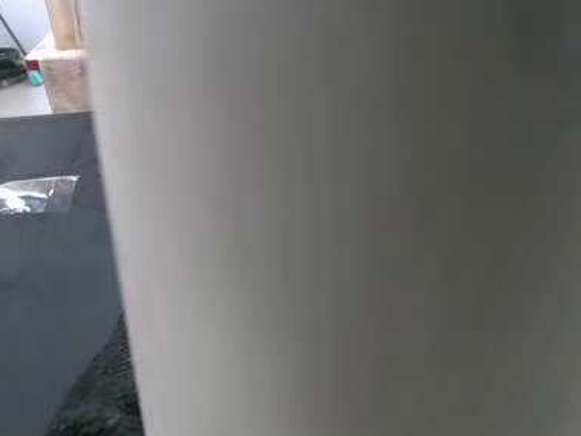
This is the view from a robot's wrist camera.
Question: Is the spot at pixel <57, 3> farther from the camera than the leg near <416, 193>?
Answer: yes

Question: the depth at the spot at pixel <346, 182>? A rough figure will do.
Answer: approximately 4 centimeters

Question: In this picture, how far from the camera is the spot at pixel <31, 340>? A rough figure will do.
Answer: approximately 36 centimeters

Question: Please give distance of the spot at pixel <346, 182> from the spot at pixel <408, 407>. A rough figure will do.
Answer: approximately 2 centimeters

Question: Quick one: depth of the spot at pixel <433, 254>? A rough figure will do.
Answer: approximately 4 centimeters

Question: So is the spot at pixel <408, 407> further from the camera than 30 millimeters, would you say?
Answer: yes

